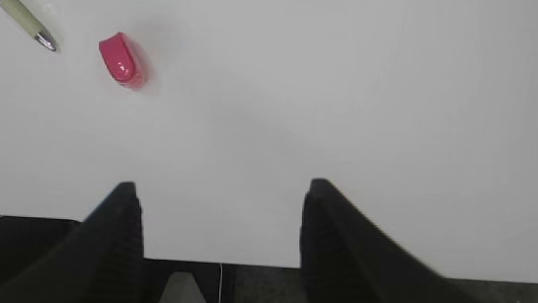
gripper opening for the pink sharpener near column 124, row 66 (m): 0.021
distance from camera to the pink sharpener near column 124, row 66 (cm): 32.8
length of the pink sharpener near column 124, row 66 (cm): 4.0
